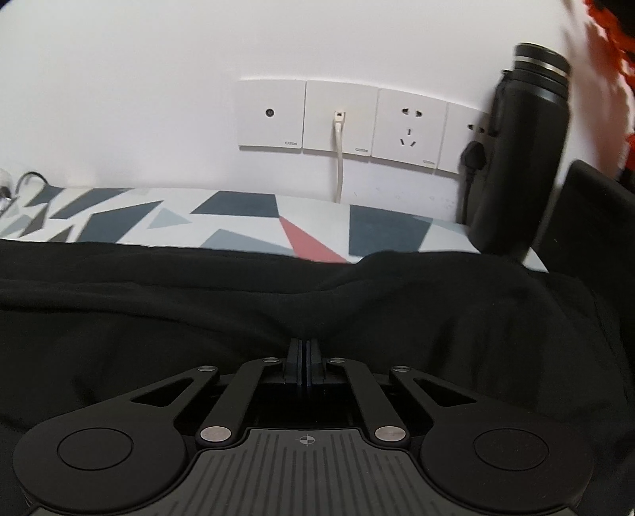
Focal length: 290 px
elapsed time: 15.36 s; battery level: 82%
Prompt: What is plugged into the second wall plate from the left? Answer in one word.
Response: Cable

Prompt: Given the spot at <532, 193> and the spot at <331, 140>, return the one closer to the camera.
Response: the spot at <532, 193>

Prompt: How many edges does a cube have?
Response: A cube has 12 edges.

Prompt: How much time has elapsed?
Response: The elapsed time is 15.36 s.

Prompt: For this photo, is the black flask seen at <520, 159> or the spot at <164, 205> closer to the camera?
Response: the black flask seen at <520, 159>

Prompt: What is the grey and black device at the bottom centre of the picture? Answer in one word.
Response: Gripper

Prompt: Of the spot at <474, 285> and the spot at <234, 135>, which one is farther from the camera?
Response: the spot at <234, 135>

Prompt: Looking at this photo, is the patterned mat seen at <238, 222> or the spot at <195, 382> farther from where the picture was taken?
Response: the patterned mat seen at <238, 222>

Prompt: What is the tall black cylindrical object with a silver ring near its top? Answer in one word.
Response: Flask

